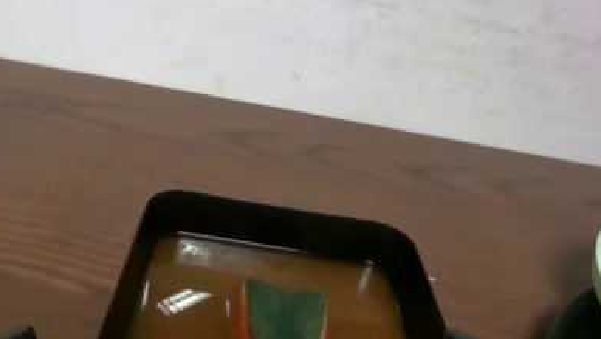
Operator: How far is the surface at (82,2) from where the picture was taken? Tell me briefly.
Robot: Roughly 54.4 cm from the viewpoint.
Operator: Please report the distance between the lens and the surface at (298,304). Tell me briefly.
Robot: About 29.7 cm.
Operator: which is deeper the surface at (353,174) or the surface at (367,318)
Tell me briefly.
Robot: The farther one is the surface at (353,174).
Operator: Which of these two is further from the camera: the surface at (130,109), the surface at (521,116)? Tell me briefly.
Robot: Probably the surface at (521,116).
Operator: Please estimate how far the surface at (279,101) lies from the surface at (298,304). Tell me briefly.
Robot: Just about 35.4 cm.
